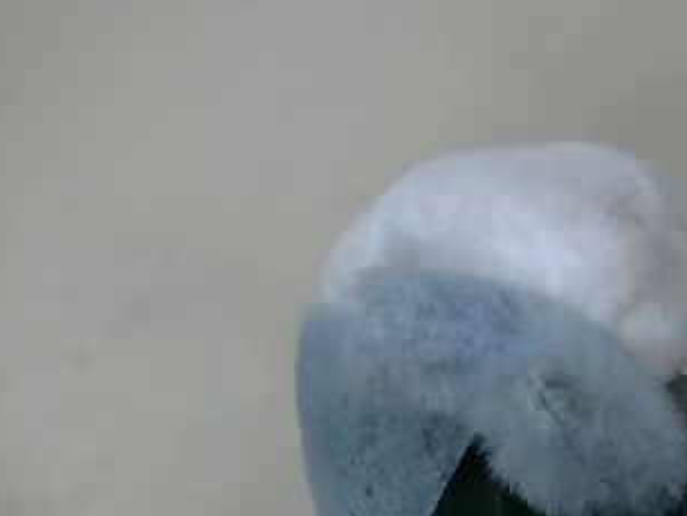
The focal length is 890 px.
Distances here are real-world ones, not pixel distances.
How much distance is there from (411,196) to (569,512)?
0.135 ft

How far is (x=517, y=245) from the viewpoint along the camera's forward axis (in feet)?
0.273

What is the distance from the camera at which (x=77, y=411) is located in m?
0.242

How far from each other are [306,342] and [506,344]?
1.23 inches

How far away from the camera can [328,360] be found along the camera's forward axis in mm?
93

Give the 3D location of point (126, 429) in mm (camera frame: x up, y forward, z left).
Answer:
(-43, 231, 54)

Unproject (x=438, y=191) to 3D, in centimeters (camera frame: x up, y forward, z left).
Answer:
(0.7, 9.3, -1.0)

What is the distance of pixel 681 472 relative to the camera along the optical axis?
64 mm

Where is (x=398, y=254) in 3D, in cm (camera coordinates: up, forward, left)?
(0.0, 9.1, -0.6)

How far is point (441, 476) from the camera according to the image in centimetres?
7.7

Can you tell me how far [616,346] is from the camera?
7.2 centimetres

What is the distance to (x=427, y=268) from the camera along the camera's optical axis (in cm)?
8.8

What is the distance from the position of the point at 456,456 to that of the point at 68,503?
0.564 ft

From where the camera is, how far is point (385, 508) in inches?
3.35

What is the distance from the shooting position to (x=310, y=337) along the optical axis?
9.7 cm
